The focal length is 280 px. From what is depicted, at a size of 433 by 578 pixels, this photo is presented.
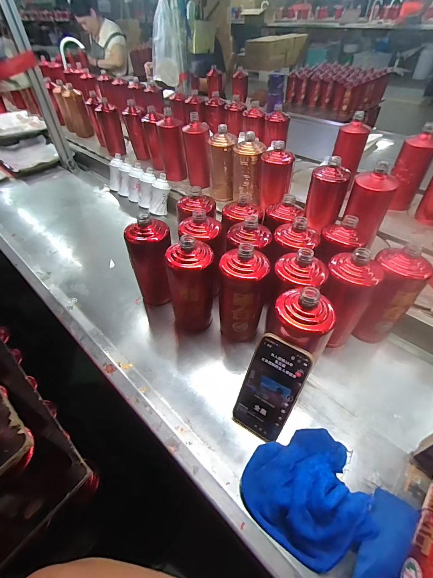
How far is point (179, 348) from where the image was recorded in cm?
52.7

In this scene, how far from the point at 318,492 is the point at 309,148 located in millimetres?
1657

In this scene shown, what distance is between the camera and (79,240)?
118.3 cm

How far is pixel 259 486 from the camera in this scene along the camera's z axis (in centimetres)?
35.8

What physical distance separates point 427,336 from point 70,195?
3.841ft

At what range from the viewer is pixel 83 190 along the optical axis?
1081 millimetres

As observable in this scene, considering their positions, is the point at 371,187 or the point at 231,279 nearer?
the point at 231,279

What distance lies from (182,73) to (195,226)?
39.89 inches

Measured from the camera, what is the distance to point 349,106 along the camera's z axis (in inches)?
67.01

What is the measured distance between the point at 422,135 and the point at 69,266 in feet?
3.055

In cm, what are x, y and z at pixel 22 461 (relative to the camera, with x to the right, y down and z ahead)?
(-26.4, 23.4, 37.9)

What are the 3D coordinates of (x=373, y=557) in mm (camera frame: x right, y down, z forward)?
(169, 289, 300)

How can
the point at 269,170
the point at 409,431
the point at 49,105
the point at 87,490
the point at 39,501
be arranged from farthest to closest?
the point at 49,105 > the point at 269,170 > the point at 87,490 > the point at 39,501 > the point at 409,431

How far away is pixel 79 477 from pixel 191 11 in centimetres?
147.5

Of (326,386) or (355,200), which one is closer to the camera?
(326,386)

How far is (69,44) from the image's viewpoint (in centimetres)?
149.4

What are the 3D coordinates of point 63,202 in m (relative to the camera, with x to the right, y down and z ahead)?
(-0.571, -0.325, 1.043)

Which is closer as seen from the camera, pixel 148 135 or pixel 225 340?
pixel 225 340

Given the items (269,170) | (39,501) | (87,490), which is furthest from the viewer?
(269,170)

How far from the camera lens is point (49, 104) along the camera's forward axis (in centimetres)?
87.7

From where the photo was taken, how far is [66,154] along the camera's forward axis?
1006 millimetres

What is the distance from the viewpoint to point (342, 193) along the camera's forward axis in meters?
0.624

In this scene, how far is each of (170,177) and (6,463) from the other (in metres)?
0.873
